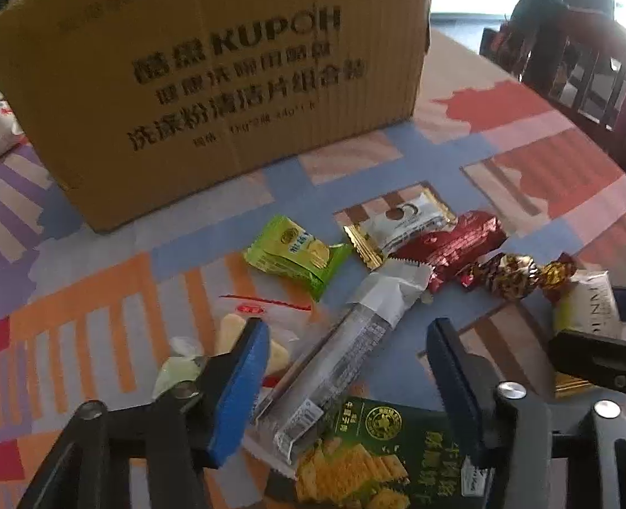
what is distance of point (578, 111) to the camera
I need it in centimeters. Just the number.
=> 38.4
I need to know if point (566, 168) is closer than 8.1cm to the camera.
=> No.
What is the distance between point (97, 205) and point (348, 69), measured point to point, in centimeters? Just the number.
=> 16.0
